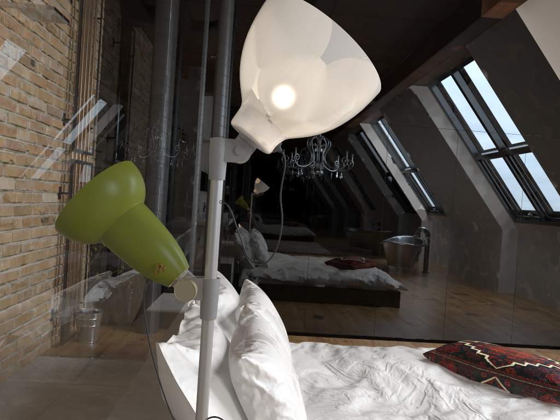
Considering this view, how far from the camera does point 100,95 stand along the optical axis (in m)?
1.28

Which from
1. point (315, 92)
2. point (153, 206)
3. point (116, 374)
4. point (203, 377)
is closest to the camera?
point (315, 92)

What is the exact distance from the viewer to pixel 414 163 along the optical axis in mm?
4529

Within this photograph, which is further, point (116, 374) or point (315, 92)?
point (116, 374)

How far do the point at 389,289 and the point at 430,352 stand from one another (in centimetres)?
195

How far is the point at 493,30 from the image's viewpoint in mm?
4538

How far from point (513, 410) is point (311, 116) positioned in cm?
193

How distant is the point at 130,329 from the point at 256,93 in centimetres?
125

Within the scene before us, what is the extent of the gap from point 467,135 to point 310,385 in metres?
3.22

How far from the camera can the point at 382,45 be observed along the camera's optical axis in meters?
4.49

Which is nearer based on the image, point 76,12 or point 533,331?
point 76,12

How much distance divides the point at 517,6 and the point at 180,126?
3.38 meters

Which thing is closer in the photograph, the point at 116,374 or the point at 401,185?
the point at 116,374

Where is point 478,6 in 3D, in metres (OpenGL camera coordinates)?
(1.85, 1.90, -4.52)

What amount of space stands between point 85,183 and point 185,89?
1.58 m

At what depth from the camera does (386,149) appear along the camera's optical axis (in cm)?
451

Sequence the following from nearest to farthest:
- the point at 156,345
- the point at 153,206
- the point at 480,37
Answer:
the point at 156,345
the point at 153,206
the point at 480,37

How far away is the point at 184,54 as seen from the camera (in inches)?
100

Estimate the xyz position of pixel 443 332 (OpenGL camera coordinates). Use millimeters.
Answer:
(1540, -1158, -4576)

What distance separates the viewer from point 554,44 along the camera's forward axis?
14.3ft

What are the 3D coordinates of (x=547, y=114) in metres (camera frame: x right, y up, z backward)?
(2.53, 0.90, -4.58)

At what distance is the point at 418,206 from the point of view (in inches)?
179

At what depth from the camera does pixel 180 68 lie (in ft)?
8.10
